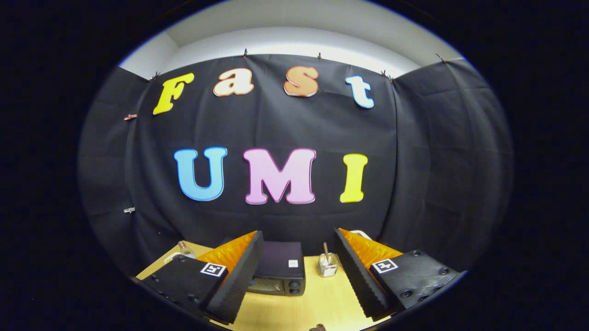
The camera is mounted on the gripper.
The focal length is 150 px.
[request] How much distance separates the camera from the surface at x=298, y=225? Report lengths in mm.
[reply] approx. 822 mm
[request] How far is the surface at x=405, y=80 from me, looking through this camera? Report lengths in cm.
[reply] approx. 79.3 cm
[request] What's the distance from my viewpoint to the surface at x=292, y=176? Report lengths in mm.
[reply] approx. 800 mm
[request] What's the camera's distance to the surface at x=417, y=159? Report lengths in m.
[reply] approx. 0.833 m
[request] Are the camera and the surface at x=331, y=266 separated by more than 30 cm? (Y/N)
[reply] Y
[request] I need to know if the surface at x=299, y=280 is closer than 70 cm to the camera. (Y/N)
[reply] Y
